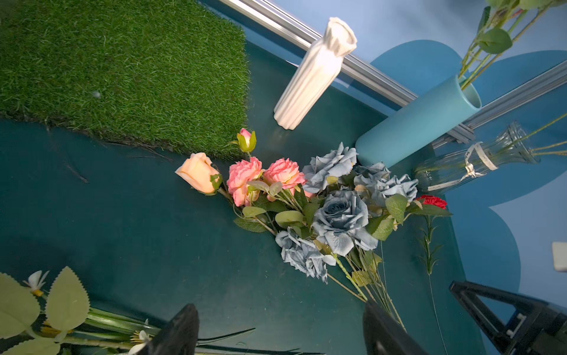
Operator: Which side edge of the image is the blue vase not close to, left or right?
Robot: left
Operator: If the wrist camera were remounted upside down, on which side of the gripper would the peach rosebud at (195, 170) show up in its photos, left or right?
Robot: right
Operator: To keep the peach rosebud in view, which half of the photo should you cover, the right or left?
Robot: right
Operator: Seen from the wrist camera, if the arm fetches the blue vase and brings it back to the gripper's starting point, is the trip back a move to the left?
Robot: yes
